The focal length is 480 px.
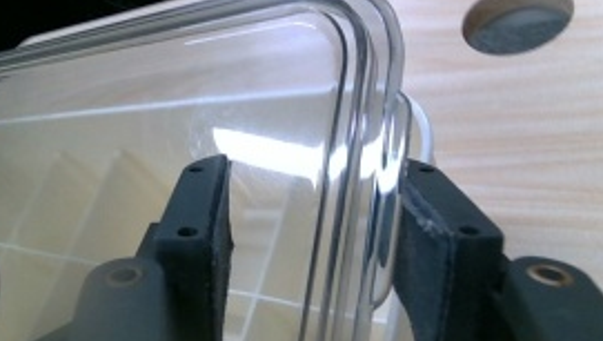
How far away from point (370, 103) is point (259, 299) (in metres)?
0.09

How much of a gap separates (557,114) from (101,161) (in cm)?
21.8

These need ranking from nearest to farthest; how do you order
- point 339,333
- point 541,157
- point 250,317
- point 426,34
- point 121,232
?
point 339,333 → point 250,317 → point 541,157 → point 121,232 → point 426,34

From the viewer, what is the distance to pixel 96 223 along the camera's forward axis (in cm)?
23.3

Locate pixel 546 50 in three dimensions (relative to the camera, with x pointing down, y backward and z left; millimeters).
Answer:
(-54, -226, -110)

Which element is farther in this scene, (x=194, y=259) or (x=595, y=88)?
(x=595, y=88)

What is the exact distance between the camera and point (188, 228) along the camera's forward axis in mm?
77

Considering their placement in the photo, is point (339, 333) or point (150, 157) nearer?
point (339, 333)

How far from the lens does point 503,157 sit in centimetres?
20.8

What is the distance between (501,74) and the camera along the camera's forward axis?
229 millimetres

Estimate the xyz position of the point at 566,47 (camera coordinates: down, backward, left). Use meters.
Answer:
(-0.054, -0.222, -0.116)

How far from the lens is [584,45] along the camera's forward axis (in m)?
0.22

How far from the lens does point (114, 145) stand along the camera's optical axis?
24.6cm

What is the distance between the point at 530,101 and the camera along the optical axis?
0.22 meters

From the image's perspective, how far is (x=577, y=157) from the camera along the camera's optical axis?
195 mm

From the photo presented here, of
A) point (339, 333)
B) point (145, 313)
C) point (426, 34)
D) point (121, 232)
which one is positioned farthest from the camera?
point (426, 34)

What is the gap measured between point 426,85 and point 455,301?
0.18m

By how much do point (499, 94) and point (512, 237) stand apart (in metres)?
0.07

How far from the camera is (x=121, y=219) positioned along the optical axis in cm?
23.7

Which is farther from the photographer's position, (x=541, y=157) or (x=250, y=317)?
(x=541, y=157)

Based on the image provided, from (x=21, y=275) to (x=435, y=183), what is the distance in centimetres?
23.0

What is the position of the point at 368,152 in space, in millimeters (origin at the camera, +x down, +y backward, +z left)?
(-4, -103, -14)
